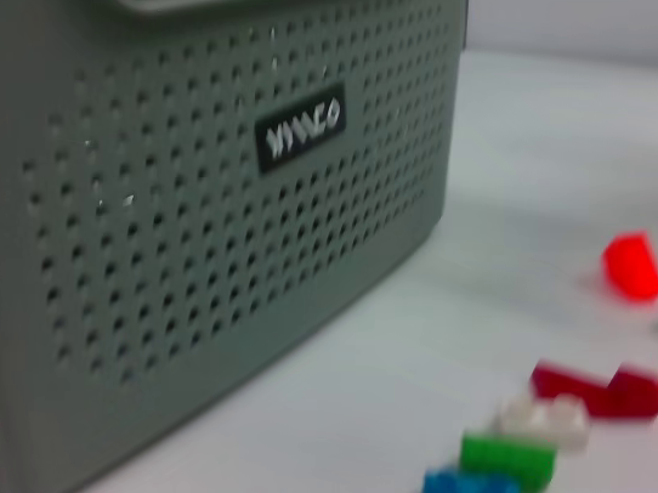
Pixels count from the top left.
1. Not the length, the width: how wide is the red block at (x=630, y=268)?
I'd estimate 0.025 m.
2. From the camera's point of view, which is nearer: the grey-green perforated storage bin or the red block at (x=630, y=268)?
The nearer one is the grey-green perforated storage bin.
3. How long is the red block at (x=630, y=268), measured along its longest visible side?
Approximately 0.036 m.
